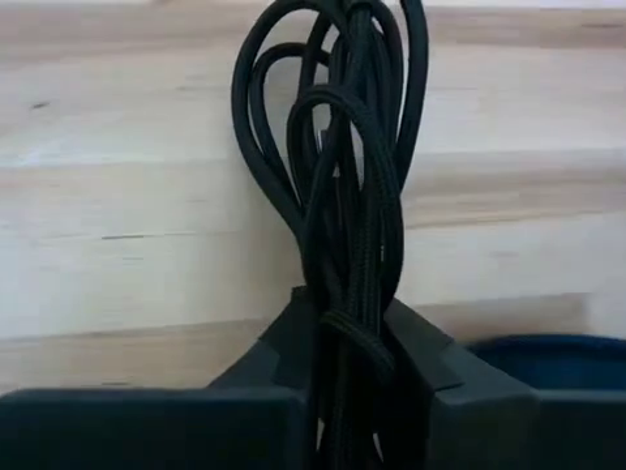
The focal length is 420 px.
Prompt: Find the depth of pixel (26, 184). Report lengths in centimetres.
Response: 11.3 cm or so.

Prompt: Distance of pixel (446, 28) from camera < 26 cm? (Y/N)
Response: Y

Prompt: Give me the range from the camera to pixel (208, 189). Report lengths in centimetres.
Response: Its depth is about 12.1 cm.

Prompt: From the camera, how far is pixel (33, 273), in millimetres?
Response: 111 mm, roughly.

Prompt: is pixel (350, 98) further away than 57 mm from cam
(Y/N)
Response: Y

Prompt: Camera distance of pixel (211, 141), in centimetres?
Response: 12.2 cm or so.

